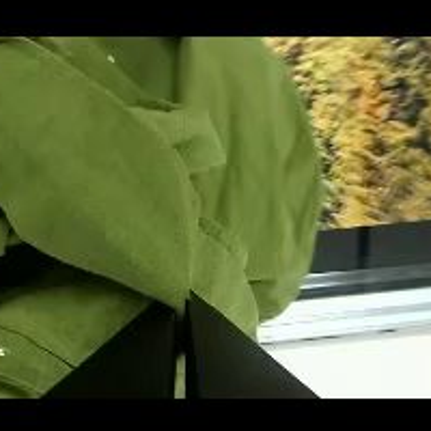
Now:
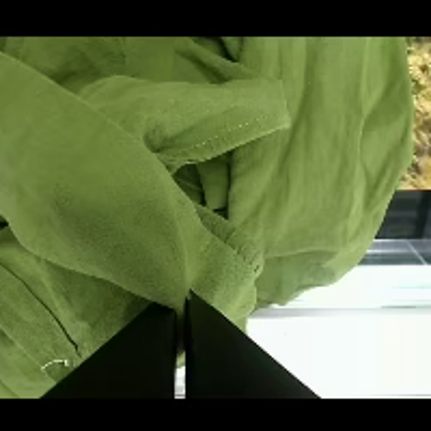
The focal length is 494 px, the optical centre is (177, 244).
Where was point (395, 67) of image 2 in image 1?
[300, 124]
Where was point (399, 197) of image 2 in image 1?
[323, 234]
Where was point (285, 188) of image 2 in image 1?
[225, 225]
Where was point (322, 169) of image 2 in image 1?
[254, 207]
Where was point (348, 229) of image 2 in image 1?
[283, 259]
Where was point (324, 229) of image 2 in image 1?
[263, 260]
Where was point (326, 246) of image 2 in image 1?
[267, 276]
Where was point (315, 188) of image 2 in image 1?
[251, 223]
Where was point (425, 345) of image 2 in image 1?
[368, 369]
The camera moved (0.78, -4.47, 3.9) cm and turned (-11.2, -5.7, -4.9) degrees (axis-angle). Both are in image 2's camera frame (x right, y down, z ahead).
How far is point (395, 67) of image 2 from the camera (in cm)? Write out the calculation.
Same point in image 1: (300, 124)
Lens distortion: small
Corrected for the turn = (300, 124) rotated by (11.2, 5.7, 4.9) degrees = (380, 24)
Parallax in y = 24 - 67 = -43 px
Pixels from centre = 24 - 244 = -220 px
Depth = (focal length * move down - pixels from centre * move ahead) / parallax = (494 * (-4.47) - (-220) * 3.9) / (-43) = (-2208.18 - (-858)) / (-43) = -1350.18 / (-43) = 31.4 cm
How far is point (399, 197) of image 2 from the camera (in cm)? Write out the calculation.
Same point in image 1: (323, 234)
Lens distortion: small
Corrected for the turn = (323, 234) rotated by (11.2, 5.7, 4.9) degrees = (387, 149)
Parallax in y = 149 - 197 = -48 px
Pixels from centre = 149 - 244 = -95 px
Depth = (focal length * move down - pixels from centre * move ahead) / parallax = (494 * (-4.47) - (-95) * 3.9) / (-48) = (-2208.18 - (-370.5)) / (-48) = -1837.68 / (-48) = 38.3 cm
